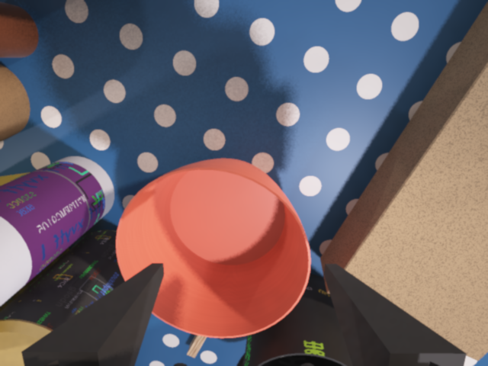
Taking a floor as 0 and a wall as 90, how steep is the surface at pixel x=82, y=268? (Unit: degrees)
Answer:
90
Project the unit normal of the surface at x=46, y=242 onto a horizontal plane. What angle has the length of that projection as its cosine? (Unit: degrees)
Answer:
0
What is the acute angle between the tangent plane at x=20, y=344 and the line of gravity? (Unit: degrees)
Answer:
90
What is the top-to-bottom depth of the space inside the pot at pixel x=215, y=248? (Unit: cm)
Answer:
6.3
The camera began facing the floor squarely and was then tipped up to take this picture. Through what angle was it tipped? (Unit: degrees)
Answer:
21
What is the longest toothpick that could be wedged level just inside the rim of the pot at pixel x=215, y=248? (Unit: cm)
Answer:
11.6
